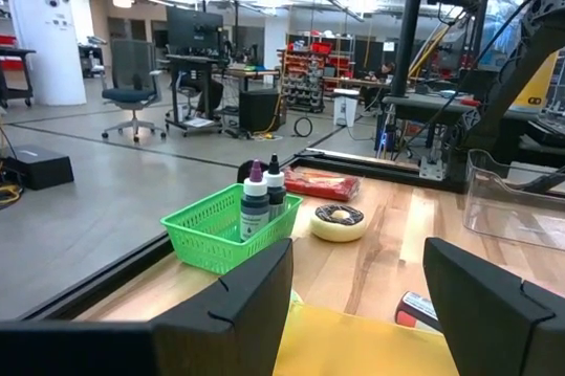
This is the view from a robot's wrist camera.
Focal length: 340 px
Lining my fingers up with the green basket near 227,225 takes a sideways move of 158 mm to the left.
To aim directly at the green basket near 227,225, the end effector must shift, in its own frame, down.
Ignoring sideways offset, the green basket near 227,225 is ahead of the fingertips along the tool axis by 345 mm.
